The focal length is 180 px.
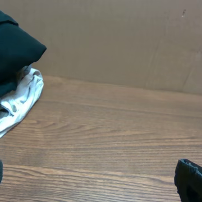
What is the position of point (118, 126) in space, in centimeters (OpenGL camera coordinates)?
(3.9, -5.9, -42.7)

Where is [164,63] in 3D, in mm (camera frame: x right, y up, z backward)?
(211, 126, -620)

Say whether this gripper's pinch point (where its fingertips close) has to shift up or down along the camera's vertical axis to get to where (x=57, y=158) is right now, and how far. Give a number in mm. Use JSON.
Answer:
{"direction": "down", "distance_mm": 66}

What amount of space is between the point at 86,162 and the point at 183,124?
11.59 inches

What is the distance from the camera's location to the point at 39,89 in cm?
46.3

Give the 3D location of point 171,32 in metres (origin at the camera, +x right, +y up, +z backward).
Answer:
(0.215, 0.209, -0.569)

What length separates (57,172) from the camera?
11.29 inches

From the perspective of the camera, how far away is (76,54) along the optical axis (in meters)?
0.576

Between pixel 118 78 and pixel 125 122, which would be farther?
pixel 118 78

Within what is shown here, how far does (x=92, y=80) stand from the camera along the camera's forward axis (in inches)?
24.70

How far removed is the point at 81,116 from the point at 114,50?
259 millimetres

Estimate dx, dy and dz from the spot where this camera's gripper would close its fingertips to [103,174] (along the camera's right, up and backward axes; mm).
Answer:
(11, -88, -206)

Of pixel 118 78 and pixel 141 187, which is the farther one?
pixel 118 78

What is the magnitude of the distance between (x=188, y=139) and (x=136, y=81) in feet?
0.911

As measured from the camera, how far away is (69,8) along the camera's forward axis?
506 mm

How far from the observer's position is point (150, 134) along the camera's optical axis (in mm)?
424

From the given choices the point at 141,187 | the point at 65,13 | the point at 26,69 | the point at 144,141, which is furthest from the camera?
the point at 65,13

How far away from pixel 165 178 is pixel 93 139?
0.147 metres

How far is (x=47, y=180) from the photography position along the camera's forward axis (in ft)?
0.889

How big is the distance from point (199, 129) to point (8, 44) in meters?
0.483

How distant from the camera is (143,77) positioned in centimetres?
64.0

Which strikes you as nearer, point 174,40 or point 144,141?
point 144,141

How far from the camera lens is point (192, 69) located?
2.113ft

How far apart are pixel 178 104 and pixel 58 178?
1.496 feet

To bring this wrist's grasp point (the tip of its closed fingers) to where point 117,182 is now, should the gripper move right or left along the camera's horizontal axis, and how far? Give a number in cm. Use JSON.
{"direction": "right", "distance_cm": 3.3}

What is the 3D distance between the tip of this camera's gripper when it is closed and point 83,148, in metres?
0.256

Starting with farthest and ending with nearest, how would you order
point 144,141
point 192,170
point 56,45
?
1. point 56,45
2. point 144,141
3. point 192,170
